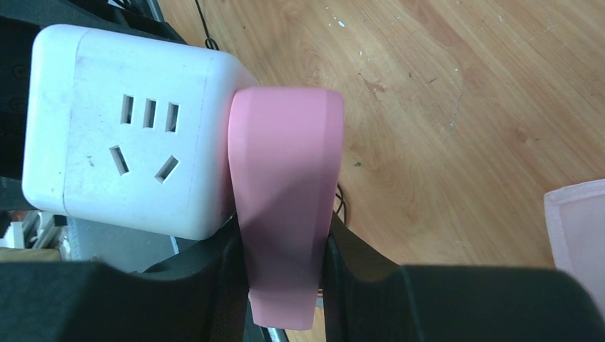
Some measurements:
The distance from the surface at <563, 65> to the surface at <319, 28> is nineteen centimetres.
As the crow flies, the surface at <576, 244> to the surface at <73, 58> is twenty-five centimetres.
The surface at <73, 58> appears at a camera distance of eight centimetres.
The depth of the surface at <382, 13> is twenty-six centimetres.
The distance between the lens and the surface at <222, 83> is eight centimetres.
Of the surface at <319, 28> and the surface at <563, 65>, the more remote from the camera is the surface at <319, 28>.
